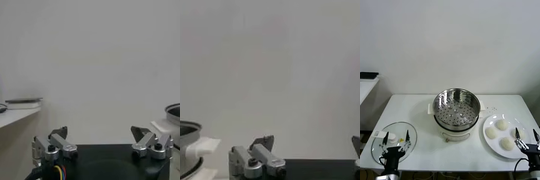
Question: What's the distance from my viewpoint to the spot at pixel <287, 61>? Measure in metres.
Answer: 0.701

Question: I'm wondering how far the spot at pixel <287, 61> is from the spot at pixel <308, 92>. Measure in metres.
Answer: 0.128

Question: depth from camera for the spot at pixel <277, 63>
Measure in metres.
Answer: 0.700

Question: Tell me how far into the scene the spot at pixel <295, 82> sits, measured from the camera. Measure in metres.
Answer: 0.699

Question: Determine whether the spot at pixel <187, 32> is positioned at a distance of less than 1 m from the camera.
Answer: yep

